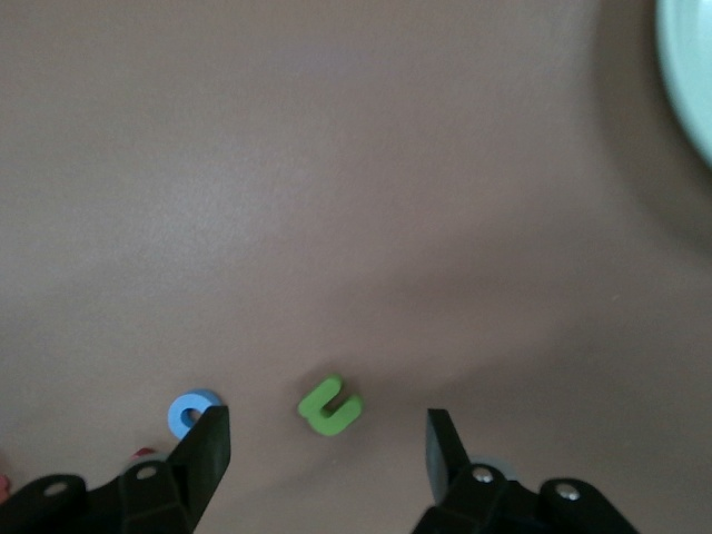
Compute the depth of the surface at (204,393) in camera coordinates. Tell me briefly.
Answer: The camera is separated from the surface at (204,393) by 0.211 meters.
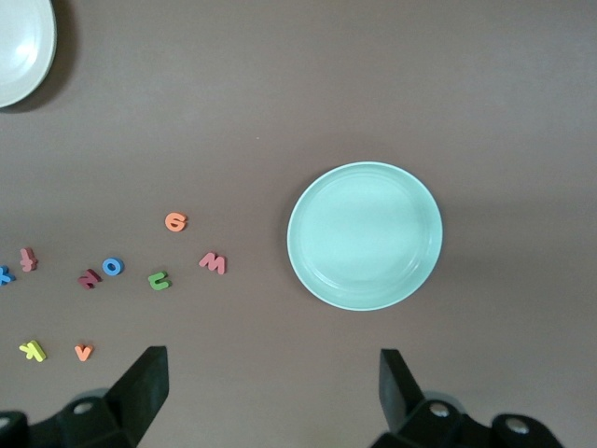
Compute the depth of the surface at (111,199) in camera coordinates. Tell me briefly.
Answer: The camera is separated from the surface at (111,199) by 0.483 meters.
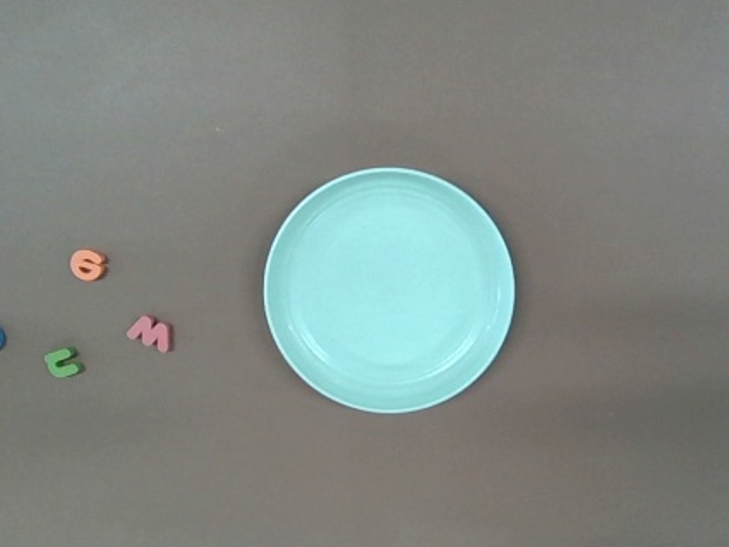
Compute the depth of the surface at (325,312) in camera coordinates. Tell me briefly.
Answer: The camera is separated from the surface at (325,312) by 0.555 meters.
